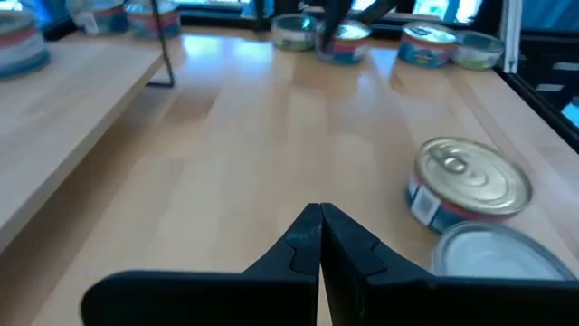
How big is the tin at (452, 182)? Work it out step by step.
Real span ~ 9.1 cm
Opposite edges: (406, 191), (521, 169)
Span in pixels = sqrt((521 - 406)**2 + (191 - 169)**2) = 117 px
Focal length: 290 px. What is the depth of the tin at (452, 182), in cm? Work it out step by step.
Depth = focal length * real span / span in pixels = 290 * 9.1 / 117 = 22.6 cm
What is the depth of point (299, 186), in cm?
26.6
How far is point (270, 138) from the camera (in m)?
0.313
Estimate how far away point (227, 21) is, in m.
0.536
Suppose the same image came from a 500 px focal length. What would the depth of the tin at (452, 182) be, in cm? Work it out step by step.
Depth = focal length * real span / span in pixels = 500 * 9.1 / 117 = 38.9 cm
